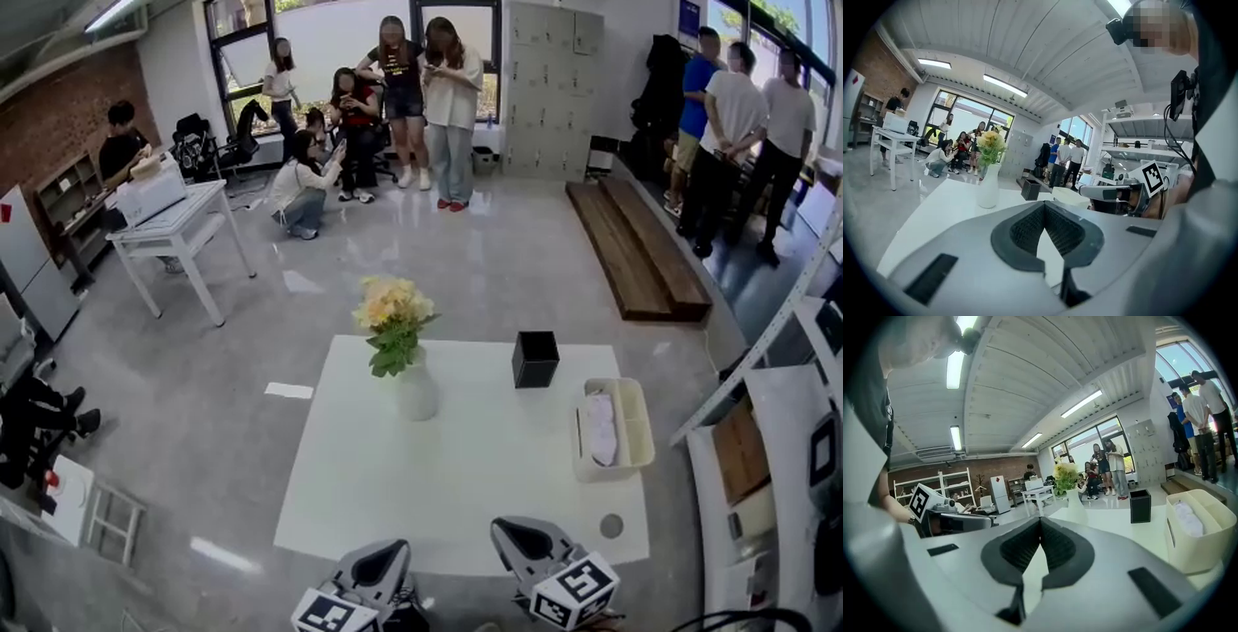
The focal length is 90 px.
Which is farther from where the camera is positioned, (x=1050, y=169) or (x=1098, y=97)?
(x=1050, y=169)

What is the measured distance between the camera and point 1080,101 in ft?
7.689

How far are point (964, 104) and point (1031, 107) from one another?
2.753 meters

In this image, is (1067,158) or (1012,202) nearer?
(1012,202)

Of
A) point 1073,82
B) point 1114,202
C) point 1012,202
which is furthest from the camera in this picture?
point 1073,82

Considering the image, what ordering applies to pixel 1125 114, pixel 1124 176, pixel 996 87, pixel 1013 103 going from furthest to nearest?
pixel 1013 103 → pixel 996 87 → pixel 1125 114 → pixel 1124 176

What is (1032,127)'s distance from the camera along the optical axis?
13.641 ft

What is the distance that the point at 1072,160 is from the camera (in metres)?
3.031

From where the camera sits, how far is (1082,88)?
1858mm

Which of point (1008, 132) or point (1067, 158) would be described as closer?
point (1067, 158)

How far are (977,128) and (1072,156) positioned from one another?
10.332 feet

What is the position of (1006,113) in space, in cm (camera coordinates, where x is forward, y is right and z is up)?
(379.6, -157.1, 191.5)

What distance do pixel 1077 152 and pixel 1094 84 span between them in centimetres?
201.8

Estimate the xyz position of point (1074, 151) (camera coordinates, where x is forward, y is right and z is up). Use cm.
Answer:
(300.1, 108.3, 15.5)

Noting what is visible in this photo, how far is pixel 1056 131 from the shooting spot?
15.822ft

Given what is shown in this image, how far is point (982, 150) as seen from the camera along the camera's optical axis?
35.3 cm

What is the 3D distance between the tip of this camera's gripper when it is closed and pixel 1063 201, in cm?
41.6

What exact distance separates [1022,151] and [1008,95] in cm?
220.4

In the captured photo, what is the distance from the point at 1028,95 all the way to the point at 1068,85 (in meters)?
1.353

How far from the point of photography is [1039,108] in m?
3.444

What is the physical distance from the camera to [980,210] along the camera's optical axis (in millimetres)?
322

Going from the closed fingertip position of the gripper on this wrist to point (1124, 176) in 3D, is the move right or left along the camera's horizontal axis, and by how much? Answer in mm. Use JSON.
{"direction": "right", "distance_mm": 200}

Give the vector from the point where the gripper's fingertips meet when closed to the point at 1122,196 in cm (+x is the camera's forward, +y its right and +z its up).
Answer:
(3.4, 15.2, -2.8)

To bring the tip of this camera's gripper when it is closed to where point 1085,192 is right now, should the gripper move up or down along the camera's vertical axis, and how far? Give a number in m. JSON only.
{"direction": "down", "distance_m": 0.024}

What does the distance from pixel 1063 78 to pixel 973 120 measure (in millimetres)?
3557

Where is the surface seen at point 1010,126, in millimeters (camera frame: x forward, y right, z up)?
(3948, -1443, 1345)

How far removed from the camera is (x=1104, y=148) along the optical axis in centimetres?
116.9
